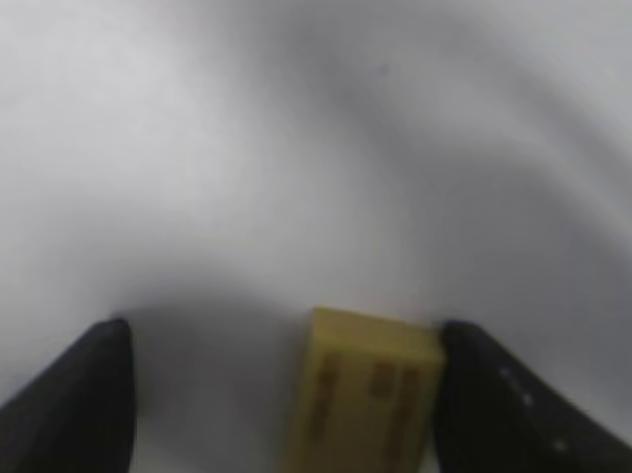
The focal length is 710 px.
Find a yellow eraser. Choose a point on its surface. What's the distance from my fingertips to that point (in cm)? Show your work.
Where the fingertips would meet: at (282, 391), depth ≈ 12.0 cm
Yellow eraser: at (364, 439), depth ≈ 11.4 cm
Forward = object depth - fingertip depth = 11.4 - 12.0 = -0.6 cm
Right of the fingertips ≈ 1.3 cm
Down from the fingertips ≈ 0.6 cm
Straight-line distance = √(forward² + right² + down²) = √((-0.6)² + 1.3² + 0.6²) = 1.6 cm
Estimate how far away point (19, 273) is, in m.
0.12
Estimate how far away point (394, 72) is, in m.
0.11
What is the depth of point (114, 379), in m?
0.11
